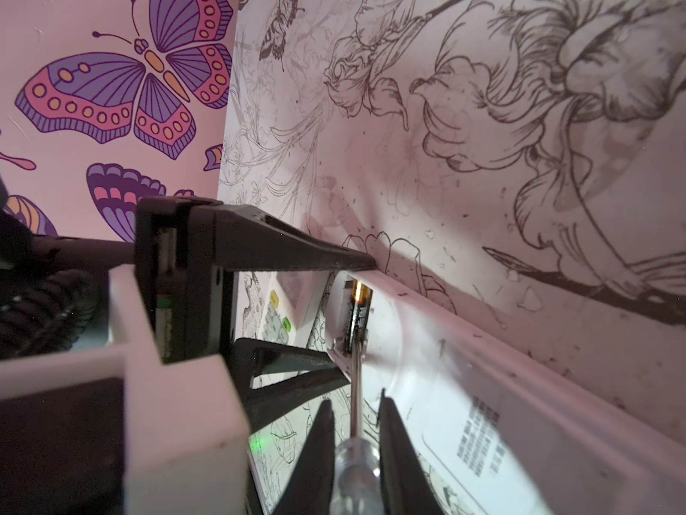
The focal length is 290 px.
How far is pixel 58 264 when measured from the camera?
121 millimetres

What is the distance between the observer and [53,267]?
120mm

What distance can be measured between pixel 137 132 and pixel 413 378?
1.553 ft

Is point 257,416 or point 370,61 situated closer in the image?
point 257,416

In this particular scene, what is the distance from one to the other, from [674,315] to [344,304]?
129 millimetres

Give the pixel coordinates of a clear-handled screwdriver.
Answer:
(353, 472)

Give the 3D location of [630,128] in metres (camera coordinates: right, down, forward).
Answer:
(0.080, -0.033, 0.076)

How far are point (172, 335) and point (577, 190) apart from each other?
0.152m

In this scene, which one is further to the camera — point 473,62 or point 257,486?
point 257,486

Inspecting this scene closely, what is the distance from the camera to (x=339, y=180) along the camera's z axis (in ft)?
0.616

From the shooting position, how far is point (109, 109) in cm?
38.3

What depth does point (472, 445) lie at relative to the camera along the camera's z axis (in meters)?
0.100

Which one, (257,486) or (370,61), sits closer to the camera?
(370,61)

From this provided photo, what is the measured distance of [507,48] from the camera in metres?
0.101

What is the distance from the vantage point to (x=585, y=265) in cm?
8.5

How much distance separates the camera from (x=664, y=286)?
0.072 meters

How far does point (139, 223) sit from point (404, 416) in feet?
0.420

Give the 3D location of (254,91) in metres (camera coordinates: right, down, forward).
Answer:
(-0.093, -0.163, 0.306)
